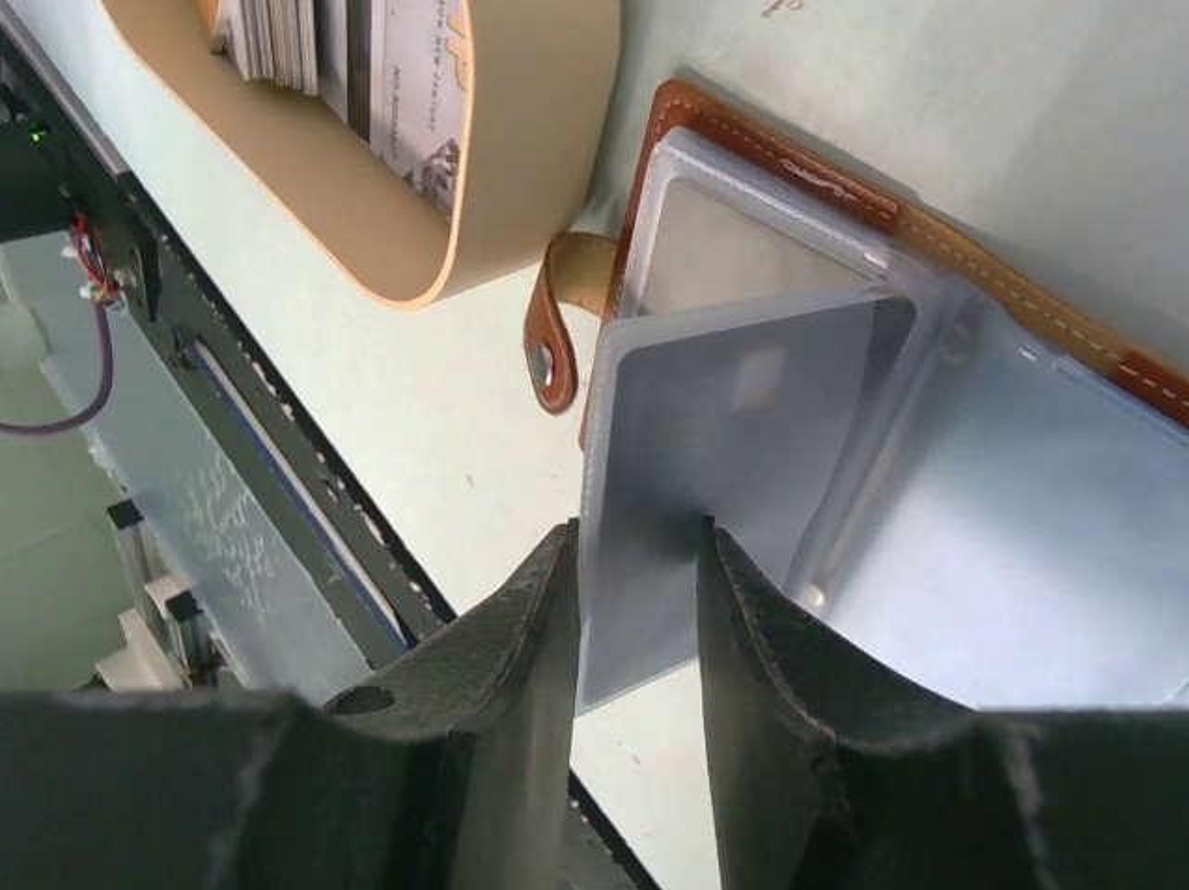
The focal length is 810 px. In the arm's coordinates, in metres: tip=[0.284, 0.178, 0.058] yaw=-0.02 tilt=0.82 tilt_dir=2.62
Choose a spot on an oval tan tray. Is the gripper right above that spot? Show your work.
Oval tan tray: pixel (544, 41)
Going straight down, the gripper lands at: (638, 539)
Error right in the picture ≈ -0.042 m
Error up in the picture ≈ 0.081 m
Picture right, in the arm's axes = (cos(yaw), sin(yaw)) = (cos(-0.02), sin(-0.02)) = (1.000, -0.020)
Picture up, in the arm's axes = (-sin(yaw), cos(yaw)) = (0.020, 1.000)
Move = error right · picture right + error up · picture up = -0.042 · (1.000, -0.020) + 0.081 · (0.020, 1.000) = (-0.040, 0.082) m
Goal = tip + move = (0.284, 0.178) + (-0.040, 0.082) = (0.244, 0.260) m
Distance to move = √((-0.040)² + 0.082²) = 0.091 m
Lined up (within 0.02 m)? 0.091 ≥ 0.02, so no
